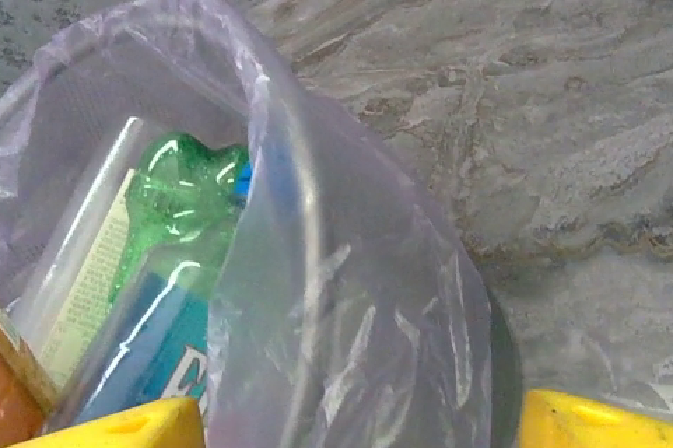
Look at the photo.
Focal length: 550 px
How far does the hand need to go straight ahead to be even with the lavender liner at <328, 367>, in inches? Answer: Approximately 1.2in
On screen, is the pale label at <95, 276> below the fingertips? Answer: No
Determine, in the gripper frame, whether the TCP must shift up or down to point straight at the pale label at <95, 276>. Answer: Down
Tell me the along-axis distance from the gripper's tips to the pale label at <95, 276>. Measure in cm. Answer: Approximately 12.6cm
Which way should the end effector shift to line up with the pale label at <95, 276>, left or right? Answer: Left
